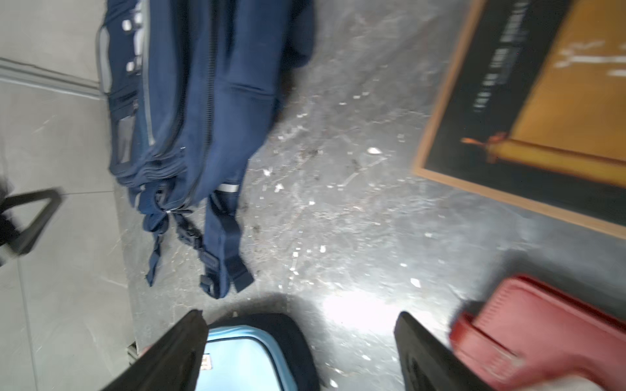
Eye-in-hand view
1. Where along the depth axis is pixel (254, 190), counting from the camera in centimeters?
about 28 cm
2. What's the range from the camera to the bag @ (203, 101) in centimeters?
about 19 cm
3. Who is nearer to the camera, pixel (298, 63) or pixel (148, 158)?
pixel (298, 63)
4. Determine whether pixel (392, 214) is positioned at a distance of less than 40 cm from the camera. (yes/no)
yes
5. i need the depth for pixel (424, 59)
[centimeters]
about 16 cm
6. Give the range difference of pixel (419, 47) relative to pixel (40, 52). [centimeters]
about -34 cm
